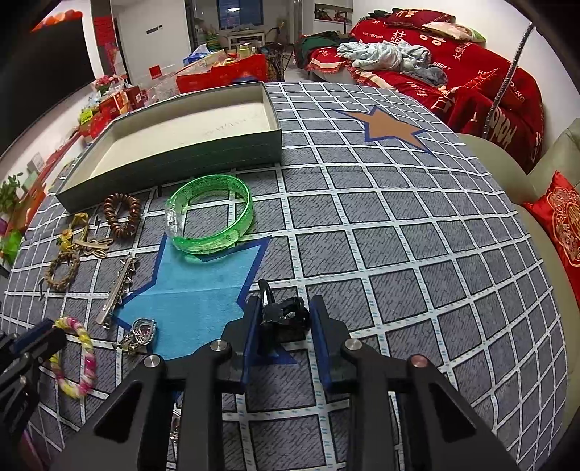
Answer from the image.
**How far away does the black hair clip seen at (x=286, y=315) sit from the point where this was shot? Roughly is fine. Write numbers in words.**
Eleven centimetres

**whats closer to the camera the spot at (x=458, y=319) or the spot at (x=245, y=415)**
The spot at (x=245, y=415)

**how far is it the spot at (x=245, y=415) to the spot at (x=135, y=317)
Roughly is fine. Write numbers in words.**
Ten centimetres

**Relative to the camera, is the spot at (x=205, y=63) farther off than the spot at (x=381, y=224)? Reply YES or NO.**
YES

